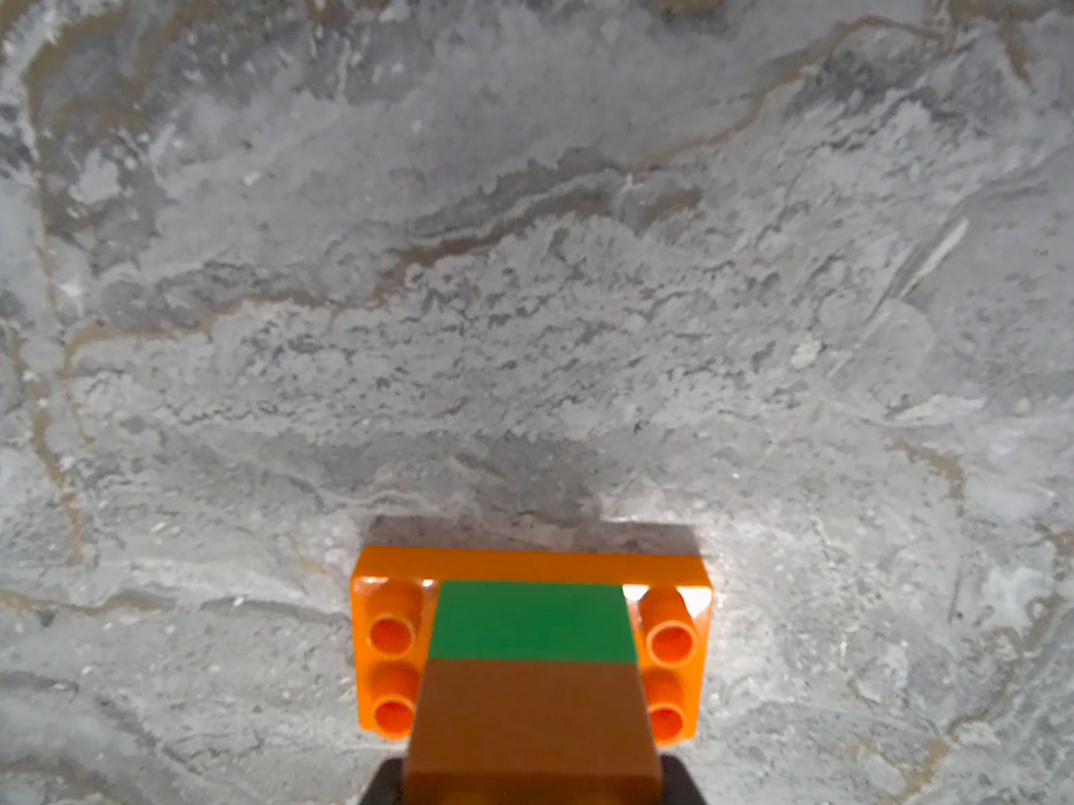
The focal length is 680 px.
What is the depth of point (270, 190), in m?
0.104
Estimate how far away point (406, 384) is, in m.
0.114
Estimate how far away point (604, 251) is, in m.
0.107
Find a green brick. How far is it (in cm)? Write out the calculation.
Pixel: (496, 620)
Endpoints: (431, 620), (630, 624)
Apparent size = sqrt((630 - 431)**2 + (624 - 620)**2) = 199 px
Real size ~ 3.1 cm
Distance from the camera = focal length * real size / apparent size = 680 * 3.1 / 199 = 10.6 cm
